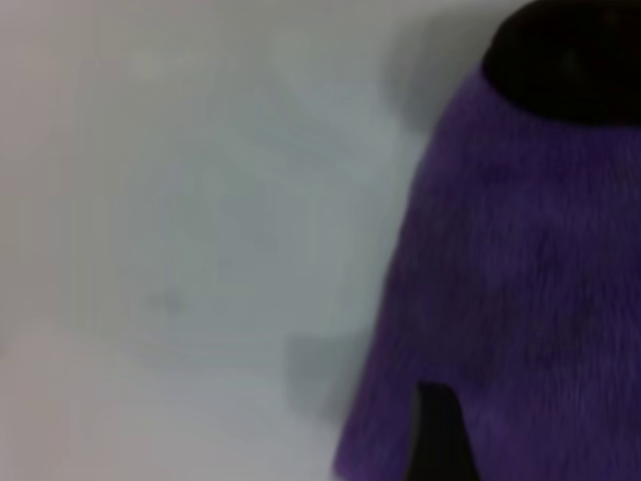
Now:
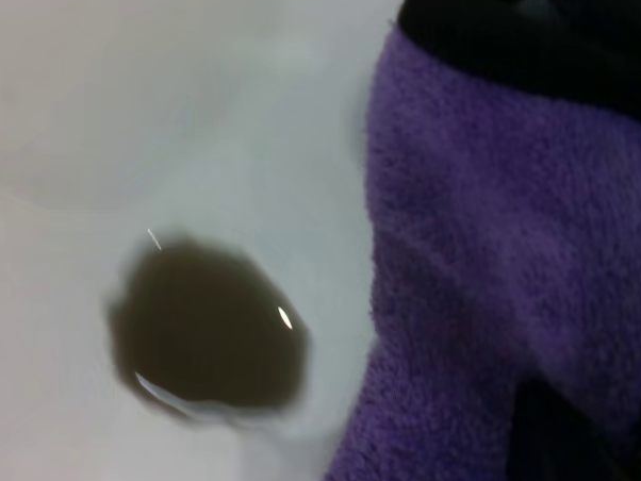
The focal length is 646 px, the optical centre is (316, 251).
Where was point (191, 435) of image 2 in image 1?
out of view
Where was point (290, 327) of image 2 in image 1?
out of view
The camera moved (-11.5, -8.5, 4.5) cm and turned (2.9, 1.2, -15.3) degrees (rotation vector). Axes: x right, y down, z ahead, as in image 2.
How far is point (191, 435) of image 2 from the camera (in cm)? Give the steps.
In image 1: out of view, so can't triangulate
Depth: about 13.7 cm
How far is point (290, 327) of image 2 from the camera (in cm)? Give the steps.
In image 1: out of view, so can't triangulate
Depth: about 13.2 cm
